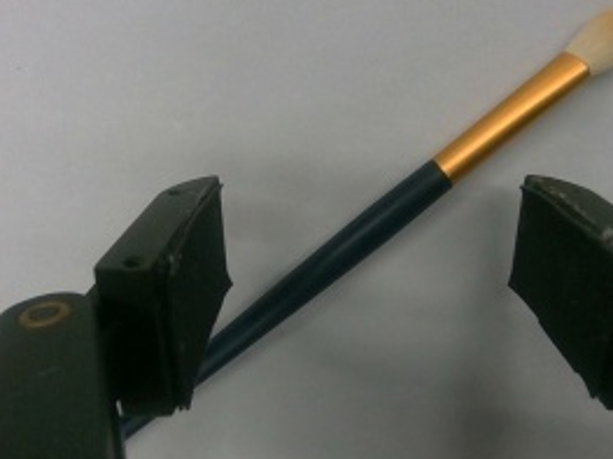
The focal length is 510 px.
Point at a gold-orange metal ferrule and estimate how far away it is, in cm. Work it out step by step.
Position in the image: (562, 73)
Edge pixels: (443, 171), (578, 61)
Size in pixels = √((578 − 443)² + (171 − 61)²) = 174 px
Real size ≈ 3.5 cm
Distance = focal length × real size / size in pixels = 510 × 3.5 / 174 = 10.3 cm
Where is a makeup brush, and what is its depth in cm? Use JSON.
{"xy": [609, 40], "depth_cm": 10.1}
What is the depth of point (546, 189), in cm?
8.9
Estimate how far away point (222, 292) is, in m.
0.098
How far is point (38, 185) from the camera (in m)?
0.119
